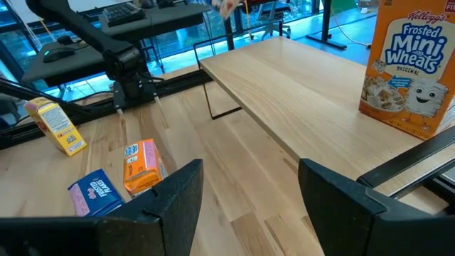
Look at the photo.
**Q: in the gripper's own frame, how should the end effector translate to align with the orange box at (408, 91)?
[1] 5.7 in left; 0.6 in up [2] 5.7 in right; 0.6 in up**
2

**How far must the jaws travel forward to reach the level of the orange box at (408, 91)?
[1] 0.9 in [2] 2.5 in [3] 4.1 in [4] 1.5 in**
3

